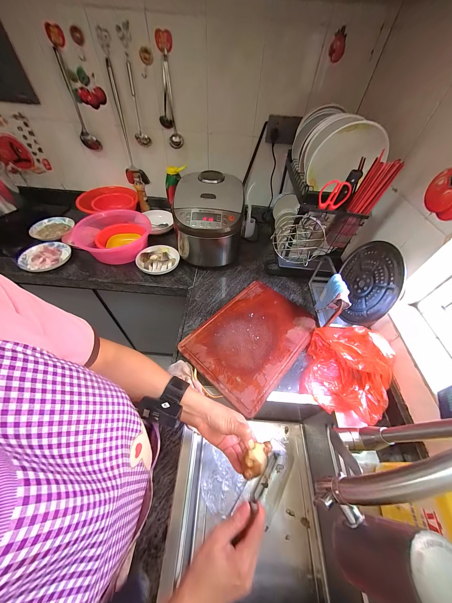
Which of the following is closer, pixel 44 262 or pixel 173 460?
pixel 173 460

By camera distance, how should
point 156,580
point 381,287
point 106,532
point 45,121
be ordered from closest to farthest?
1. point 106,532
2. point 156,580
3. point 381,287
4. point 45,121

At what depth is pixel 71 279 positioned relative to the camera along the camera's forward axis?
0.758 meters

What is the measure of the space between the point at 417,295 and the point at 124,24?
4.241 feet

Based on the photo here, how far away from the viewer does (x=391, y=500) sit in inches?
7.38

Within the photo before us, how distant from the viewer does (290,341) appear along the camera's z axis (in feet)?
1.990

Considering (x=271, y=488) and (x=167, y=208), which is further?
(x=167, y=208)

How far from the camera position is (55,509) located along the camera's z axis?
0.442 feet

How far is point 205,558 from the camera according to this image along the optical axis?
26.0 centimetres

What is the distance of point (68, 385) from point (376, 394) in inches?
23.86

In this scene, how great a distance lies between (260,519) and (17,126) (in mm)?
1651

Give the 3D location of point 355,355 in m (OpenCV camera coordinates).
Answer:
(0.359, 0.149, 0.549)

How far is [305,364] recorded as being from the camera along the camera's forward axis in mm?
590

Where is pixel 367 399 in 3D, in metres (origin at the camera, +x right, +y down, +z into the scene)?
(0.339, 0.236, 0.477)

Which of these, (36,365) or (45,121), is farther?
(45,121)

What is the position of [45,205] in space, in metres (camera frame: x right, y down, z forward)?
(-1.087, -0.578, 1.197)

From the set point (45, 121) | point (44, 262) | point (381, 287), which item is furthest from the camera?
point (45, 121)

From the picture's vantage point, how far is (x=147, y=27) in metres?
0.655

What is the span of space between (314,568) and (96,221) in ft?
4.502

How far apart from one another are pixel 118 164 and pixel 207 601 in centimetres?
135.0

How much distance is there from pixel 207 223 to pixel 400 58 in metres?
0.816

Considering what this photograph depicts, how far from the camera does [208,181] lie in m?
0.740

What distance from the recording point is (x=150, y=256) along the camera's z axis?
0.826 metres
